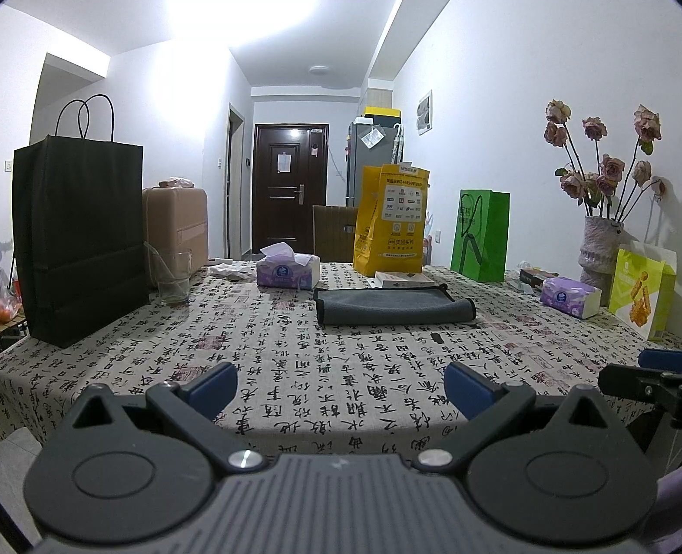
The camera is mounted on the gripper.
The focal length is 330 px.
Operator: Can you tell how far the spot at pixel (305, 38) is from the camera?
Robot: About 107.5 inches from the camera.
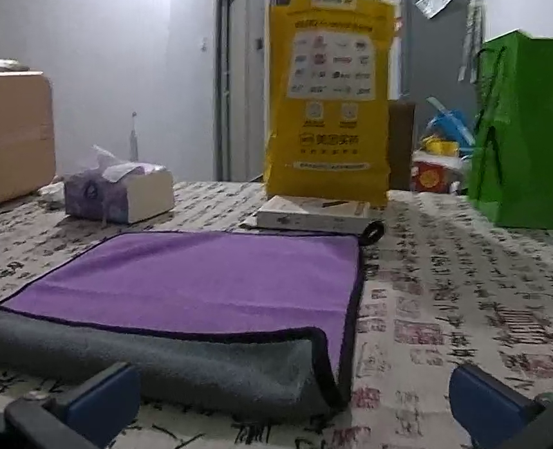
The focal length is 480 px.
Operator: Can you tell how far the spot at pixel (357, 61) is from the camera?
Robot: About 23.9 inches from the camera.
